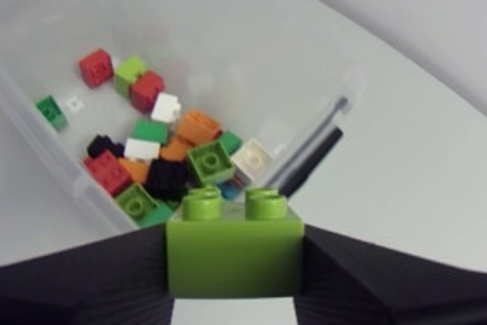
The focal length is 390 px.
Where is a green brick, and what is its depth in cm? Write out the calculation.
Position in the image: (211, 165)
Edges: (201, 145), (220, 183)
Size in pixels = √((220 - 201)² + (183 - 145)²) = 42 px
Real size ≈ 3.8 cm
Depth = focal length · real size / size in pixels = 390 · 3.8 / 42 = 35.3 cm
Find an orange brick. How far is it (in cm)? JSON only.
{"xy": [199, 128], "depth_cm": 35.3}
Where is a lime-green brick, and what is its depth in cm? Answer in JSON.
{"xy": [130, 70], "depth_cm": 40.4}
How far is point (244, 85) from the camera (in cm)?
33.7
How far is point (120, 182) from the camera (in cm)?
31.2
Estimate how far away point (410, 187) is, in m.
0.417
